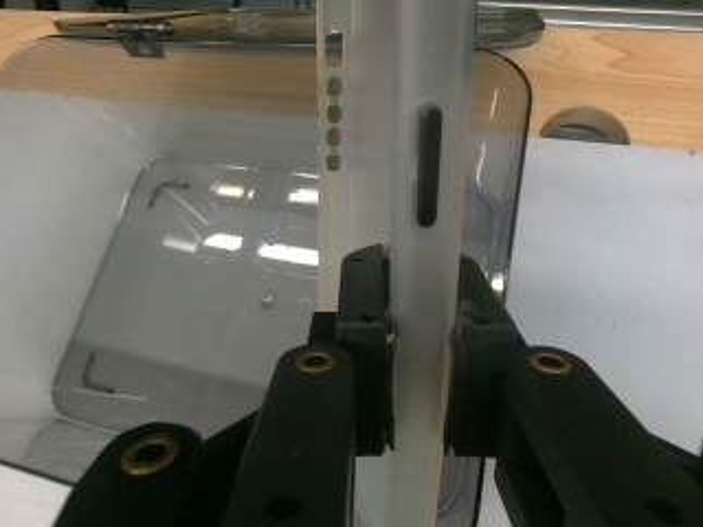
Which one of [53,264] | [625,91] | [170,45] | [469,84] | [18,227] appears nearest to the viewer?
[469,84]

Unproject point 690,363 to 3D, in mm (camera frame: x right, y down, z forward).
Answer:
(151, 44, 209)

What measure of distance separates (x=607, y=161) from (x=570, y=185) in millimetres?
24

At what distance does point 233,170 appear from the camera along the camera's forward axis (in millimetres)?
293

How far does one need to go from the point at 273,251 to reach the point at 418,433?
7.72 inches

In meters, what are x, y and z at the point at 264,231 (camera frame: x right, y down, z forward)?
(-0.049, -0.018, 0.274)

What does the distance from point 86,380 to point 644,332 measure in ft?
0.940

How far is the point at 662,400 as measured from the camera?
0.206 metres

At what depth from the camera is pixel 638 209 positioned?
0.776 ft

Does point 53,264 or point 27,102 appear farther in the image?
point 53,264

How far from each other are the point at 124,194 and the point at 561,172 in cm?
25.8

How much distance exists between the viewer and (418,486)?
0.285 feet

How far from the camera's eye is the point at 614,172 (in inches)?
9.68

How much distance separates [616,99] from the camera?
11.09 inches

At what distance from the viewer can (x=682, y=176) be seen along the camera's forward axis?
9.37 inches

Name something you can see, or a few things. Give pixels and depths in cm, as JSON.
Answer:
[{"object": "box", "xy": [115, 220], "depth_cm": 29.4}]

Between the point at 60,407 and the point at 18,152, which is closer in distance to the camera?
the point at 18,152

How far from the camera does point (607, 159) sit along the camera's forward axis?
0.817ft
